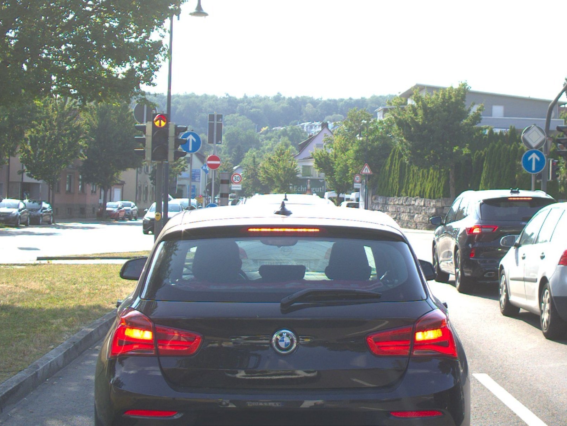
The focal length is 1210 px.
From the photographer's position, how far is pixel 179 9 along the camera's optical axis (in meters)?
16.7

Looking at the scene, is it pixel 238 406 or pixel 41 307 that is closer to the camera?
pixel 238 406

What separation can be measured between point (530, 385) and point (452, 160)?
5211cm

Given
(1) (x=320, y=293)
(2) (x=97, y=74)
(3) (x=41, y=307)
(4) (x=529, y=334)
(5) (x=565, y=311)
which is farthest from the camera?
(2) (x=97, y=74)

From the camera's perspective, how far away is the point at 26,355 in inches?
407

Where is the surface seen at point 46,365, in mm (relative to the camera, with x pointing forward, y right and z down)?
(9983, -1948, 1243)

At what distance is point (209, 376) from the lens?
5058 millimetres

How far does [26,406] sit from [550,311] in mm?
6616

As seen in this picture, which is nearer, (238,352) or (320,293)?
(238,352)

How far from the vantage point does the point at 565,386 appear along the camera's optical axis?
32.1 feet

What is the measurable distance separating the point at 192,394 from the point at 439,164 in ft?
189

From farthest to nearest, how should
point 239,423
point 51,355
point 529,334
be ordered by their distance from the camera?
1. point 529,334
2. point 51,355
3. point 239,423

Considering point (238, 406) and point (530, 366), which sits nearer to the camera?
point (238, 406)

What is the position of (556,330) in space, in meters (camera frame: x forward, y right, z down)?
(12.88, 2.90, 1.24)

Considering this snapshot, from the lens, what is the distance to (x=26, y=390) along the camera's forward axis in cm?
869

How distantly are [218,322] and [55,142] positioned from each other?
72.9 m

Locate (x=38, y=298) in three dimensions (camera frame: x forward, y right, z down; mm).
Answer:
(16407, -3305, 1148)

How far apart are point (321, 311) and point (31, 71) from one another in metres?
11.6

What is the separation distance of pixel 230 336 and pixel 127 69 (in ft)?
45.3

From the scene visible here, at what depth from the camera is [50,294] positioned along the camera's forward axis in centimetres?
1706

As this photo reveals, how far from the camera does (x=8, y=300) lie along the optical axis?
1596 cm

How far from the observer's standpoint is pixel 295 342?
16.2 ft

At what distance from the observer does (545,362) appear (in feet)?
36.7
